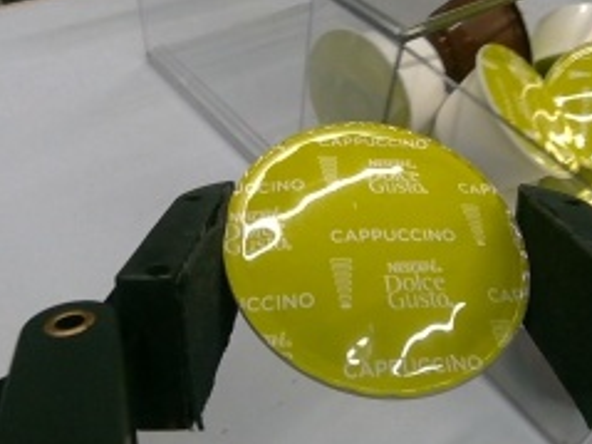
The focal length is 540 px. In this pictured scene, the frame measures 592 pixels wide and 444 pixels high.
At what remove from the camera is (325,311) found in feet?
0.282

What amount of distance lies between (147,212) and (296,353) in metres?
0.220

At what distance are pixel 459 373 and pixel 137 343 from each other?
0.158 ft

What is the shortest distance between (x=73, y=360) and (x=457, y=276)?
0.193 feet

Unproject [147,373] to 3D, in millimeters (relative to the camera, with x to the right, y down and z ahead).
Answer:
(-20, 20, 75)

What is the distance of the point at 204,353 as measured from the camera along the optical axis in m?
0.081

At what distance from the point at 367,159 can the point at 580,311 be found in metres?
0.043

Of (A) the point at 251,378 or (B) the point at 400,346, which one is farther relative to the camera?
(A) the point at 251,378

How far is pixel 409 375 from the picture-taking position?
0.083 metres

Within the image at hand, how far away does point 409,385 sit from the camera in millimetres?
83

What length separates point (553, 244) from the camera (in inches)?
3.31

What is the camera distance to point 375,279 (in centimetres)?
8.8

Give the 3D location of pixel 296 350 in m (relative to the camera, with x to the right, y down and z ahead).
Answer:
(0.000, 0.020, 0.084)

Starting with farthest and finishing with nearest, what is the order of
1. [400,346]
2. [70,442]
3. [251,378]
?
[251,378] → [400,346] → [70,442]

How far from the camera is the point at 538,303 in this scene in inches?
3.48

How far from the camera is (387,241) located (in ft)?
0.299

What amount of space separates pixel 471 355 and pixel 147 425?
5.0 centimetres

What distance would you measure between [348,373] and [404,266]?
20 millimetres

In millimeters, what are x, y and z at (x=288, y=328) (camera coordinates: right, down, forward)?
(-1, 17, 85)

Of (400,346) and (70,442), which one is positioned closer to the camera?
(70,442)

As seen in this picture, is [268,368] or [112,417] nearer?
[112,417]

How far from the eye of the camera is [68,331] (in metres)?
0.067

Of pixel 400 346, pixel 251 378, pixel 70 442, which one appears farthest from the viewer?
pixel 251 378
